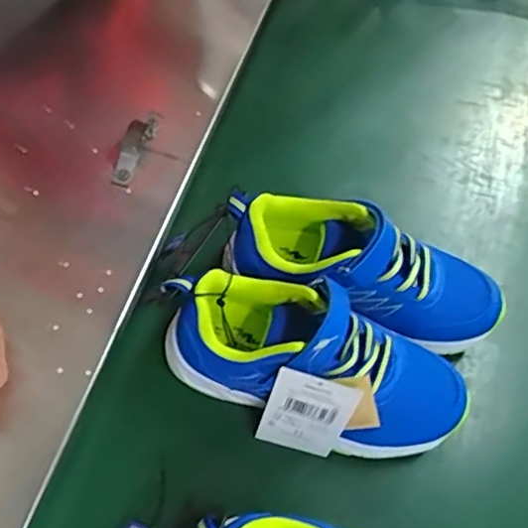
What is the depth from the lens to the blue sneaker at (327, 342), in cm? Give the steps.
Edge pixels: (160, 286), (463, 420)
Actual size across the view: about 20.7 cm
Size in the image = sqrt((463 - 160)^2 + (420 - 286)^2) = 331 px
Focal length: about 590 px
Depth = focal length * actual size / size in the image = 590 * 20.7 / 331 = 36.9 cm
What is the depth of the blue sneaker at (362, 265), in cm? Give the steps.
Edge pixels: (228, 206), (503, 315)
Actual size across the view: about 20.4 cm
Size in the image = sqrt((503 - 228)^2 + (315 - 206)^2) = 296 px
Depth = focal length * actual size / size in the image = 590 * 20.4 / 296 = 40.7 cm
